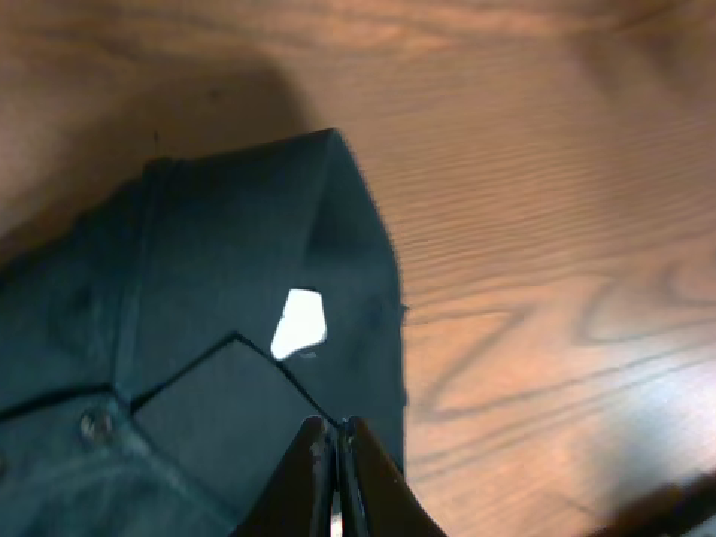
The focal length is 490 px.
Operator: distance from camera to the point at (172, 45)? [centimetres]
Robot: Around 23.9 centimetres.
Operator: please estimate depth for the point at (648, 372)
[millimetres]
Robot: The camera is 399 millimetres from the point at (648, 372).
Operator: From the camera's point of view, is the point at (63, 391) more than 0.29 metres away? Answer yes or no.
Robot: no
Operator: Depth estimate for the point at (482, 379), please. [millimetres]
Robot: Close to 330 millimetres.
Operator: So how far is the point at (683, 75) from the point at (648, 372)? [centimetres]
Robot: Around 24.2 centimetres, point to point.
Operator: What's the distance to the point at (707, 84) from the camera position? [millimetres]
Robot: It's 412 millimetres away.
